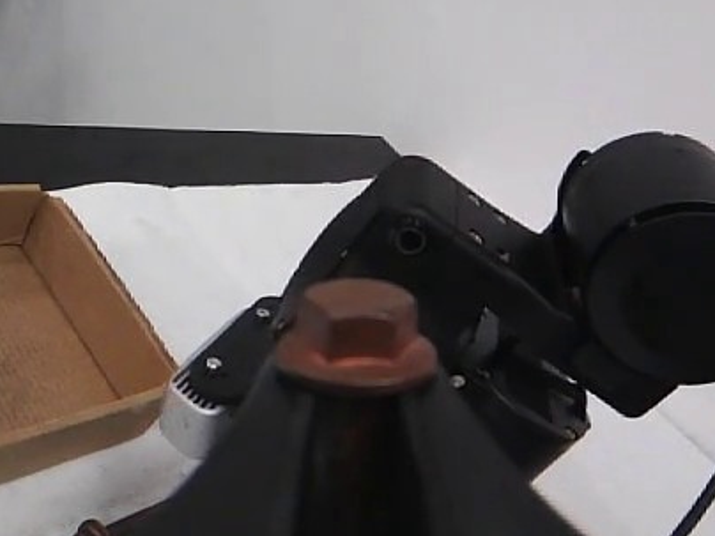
1. How far does point (478, 61) lie from the point of view of this shot? A rough figure will do.
around 35 inches
2. How far into the scene is point (227, 413), counting from the camera? A rough figure will do.
around 12 inches
3. Please report the distance between the lens and point (66, 241). A rough figure will do.
around 20 inches
4. Distance of point (602, 121) from the lens? A rough figure will do.
around 32 inches
5. What's the 3D distance point (707, 57) to point (301, 191)? A rough figure will do.
around 15 inches
